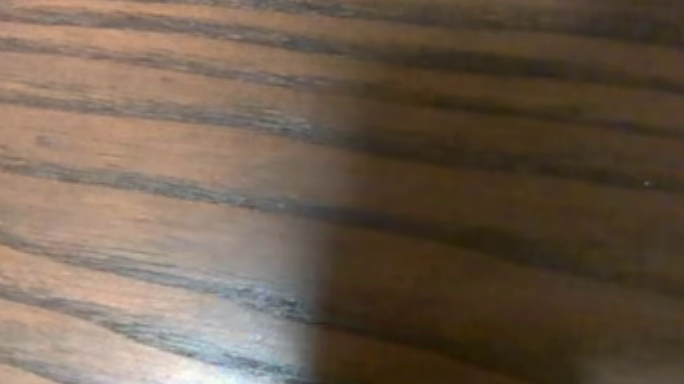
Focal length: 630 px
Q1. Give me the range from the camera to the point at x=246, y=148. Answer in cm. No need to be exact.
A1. 10 centimetres

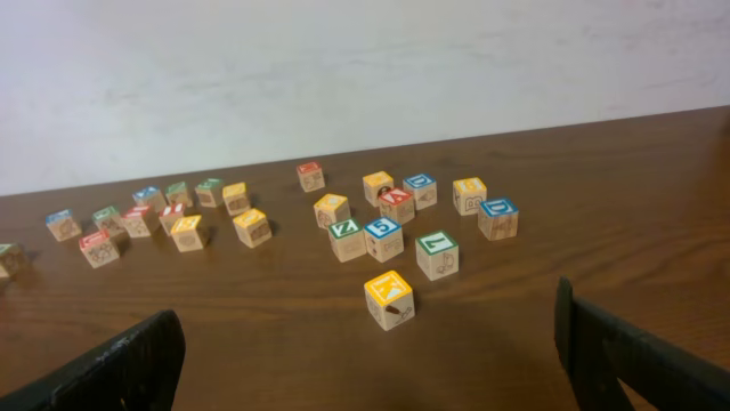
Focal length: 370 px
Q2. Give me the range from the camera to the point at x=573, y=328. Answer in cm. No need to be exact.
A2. 9 centimetres

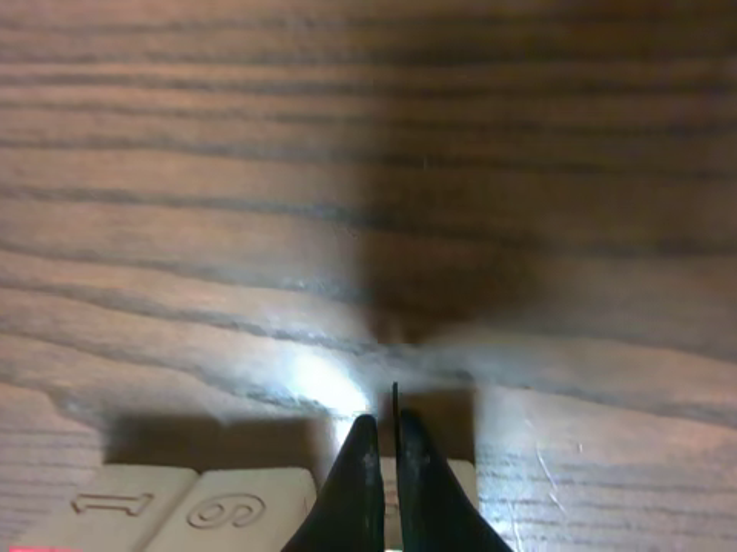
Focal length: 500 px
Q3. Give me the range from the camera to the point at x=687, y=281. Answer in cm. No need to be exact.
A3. 10 centimetres

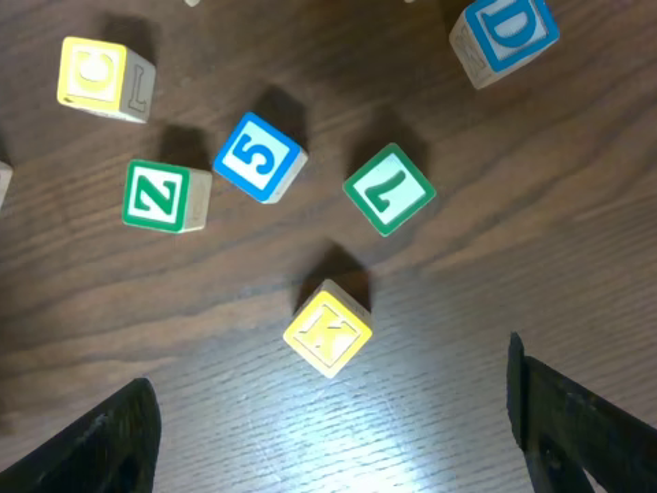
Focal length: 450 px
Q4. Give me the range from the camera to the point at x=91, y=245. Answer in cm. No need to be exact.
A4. 24 centimetres

